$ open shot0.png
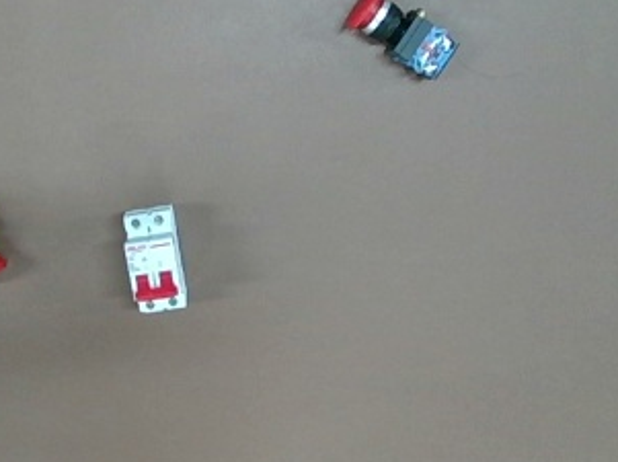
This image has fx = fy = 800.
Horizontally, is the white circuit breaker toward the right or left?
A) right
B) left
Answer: B
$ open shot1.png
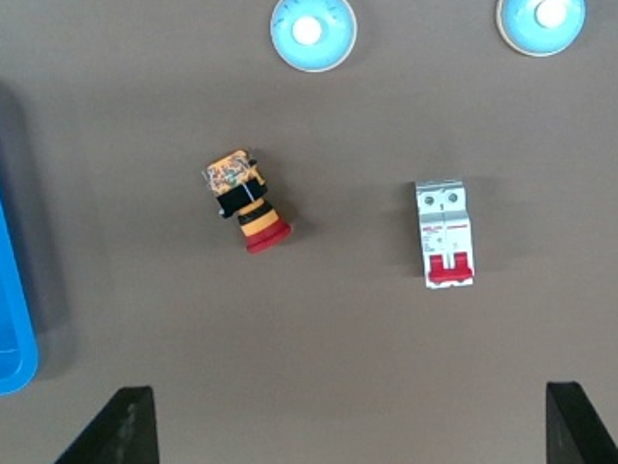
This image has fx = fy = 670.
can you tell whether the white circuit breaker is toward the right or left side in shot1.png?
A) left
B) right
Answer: B
